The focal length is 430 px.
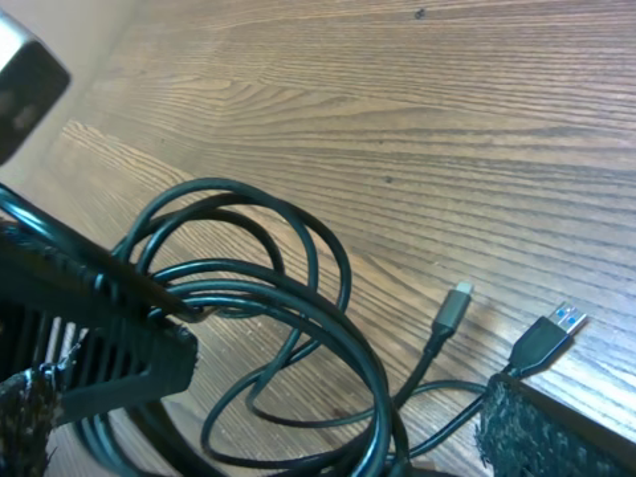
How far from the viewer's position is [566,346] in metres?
0.221

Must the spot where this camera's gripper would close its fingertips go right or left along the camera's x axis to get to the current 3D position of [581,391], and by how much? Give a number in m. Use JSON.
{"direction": "right", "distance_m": 0.130}

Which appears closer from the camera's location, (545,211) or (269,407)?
(545,211)

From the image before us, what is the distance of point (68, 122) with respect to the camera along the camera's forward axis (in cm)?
78.0

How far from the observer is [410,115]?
0.333m

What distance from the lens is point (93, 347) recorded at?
0.126 meters

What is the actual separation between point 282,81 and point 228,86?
92 mm

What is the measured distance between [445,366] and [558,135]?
150 mm

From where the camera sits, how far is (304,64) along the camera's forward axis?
43.5cm

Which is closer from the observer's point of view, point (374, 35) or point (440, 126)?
point (440, 126)

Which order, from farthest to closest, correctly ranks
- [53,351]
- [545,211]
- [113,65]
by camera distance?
1. [113,65]
2. [545,211]
3. [53,351]

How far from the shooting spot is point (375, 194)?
0.320 meters

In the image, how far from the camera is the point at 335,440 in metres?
0.260

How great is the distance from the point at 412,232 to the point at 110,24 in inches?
31.69

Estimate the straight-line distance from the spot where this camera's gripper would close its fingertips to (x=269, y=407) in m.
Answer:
0.216

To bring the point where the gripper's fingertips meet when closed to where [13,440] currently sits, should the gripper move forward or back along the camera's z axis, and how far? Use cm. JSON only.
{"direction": "back", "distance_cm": 2.2}

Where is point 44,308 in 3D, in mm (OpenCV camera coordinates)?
(-78, 20, 116)

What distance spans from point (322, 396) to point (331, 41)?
13.04 inches

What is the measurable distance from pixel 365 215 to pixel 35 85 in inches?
9.08

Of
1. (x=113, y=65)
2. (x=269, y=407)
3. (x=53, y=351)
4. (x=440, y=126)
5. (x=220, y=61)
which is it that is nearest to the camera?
(x=53, y=351)

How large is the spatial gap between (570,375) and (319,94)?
29.7 centimetres

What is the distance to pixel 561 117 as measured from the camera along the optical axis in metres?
0.271

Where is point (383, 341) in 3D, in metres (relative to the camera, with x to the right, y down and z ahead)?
(0.040, 0.063, 0.270)

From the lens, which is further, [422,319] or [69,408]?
[422,319]

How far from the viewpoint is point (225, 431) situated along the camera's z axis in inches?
11.92

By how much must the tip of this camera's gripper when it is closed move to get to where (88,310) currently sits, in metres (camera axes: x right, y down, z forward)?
(-0.059, -0.013, 0.028)

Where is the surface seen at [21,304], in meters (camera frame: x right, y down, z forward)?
(-0.083, 0.019, 0.113)
